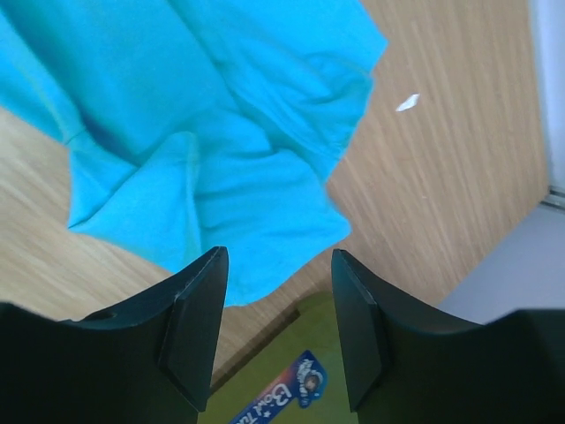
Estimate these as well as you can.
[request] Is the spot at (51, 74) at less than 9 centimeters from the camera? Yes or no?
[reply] No.
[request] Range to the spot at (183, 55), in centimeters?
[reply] Looks like 23.1 centimeters.
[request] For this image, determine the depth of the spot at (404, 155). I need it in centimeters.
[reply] The depth is 37.5 centimeters.
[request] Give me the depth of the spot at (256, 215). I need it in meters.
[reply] Approximately 0.288 meters.
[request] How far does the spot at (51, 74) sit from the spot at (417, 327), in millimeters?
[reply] They're about 217 millimeters apart.
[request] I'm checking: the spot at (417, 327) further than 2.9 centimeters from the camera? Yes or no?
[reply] Yes.
